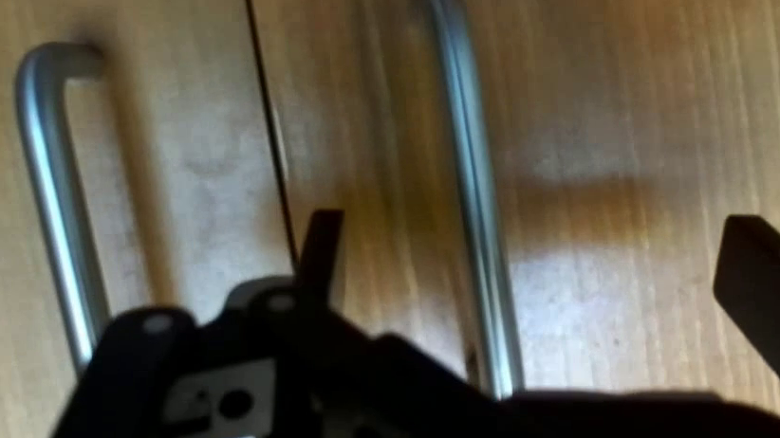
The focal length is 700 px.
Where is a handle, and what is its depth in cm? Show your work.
Position in the image: (58, 63)
Edges: (58, 42), (65, 329)
Apparent size = √((65 − 58)² + (329 − 42)²) = 287 px
Actual size ≈ 6.5 cm
Depth = focal length × actual size / apparent size = 700 × 6.5 / 287 = 15.9 cm
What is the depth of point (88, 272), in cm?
15.0
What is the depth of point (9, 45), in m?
0.18
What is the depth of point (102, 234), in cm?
18.2
